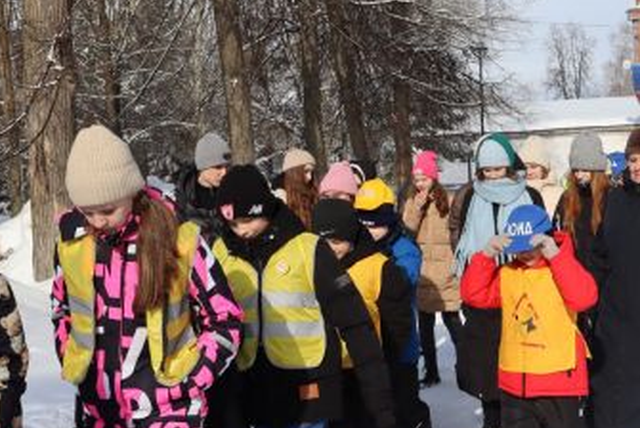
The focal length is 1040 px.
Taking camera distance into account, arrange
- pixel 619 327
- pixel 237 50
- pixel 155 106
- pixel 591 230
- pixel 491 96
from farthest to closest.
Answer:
pixel 155 106 → pixel 491 96 → pixel 237 50 → pixel 591 230 → pixel 619 327

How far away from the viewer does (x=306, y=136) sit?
17426mm

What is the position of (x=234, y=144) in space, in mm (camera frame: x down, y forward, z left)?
(-896, 13290, 1109)

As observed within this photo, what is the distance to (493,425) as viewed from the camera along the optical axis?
740cm

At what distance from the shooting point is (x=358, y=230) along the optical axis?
19.4 ft

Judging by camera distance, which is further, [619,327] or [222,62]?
[222,62]

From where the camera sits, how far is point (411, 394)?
21.0 feet

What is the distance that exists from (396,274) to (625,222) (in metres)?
1.34

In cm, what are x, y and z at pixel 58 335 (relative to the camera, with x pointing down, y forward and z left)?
(48, 402, 103)

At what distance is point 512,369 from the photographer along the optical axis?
17.4 feet

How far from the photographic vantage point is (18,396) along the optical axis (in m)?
4.02

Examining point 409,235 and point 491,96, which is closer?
point 409,235

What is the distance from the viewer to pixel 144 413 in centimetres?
361

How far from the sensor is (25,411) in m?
6.66

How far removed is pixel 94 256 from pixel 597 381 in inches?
135

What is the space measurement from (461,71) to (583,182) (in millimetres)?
14503

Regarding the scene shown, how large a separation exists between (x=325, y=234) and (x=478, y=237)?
67.0 inches

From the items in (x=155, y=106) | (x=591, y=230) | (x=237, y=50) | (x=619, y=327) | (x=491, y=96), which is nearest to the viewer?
(x=619, y=327)

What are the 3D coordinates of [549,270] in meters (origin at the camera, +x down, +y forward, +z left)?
(0.28, 5.31, -1.14)

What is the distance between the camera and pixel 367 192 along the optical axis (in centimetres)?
642

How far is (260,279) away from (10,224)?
47.6 ft

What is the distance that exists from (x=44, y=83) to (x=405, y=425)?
529cm

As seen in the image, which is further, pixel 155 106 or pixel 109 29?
pixel 155 106
